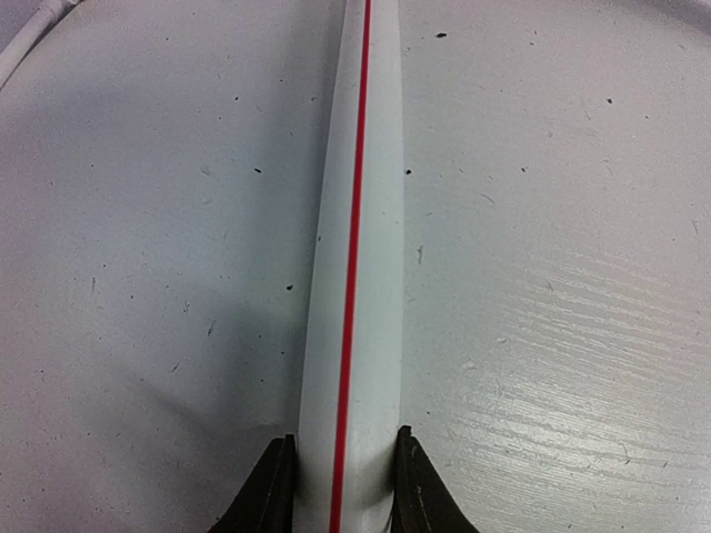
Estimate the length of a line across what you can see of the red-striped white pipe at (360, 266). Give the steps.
Physical size ≈ 2.7 cm
Edge pixels: (315, 262), (402, 270)
Size in the image = sqrt((402 - 315)^2 + (270 - 262)^2) = 87 px
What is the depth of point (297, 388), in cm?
10.7
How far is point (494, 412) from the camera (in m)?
0.096
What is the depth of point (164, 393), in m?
0.111
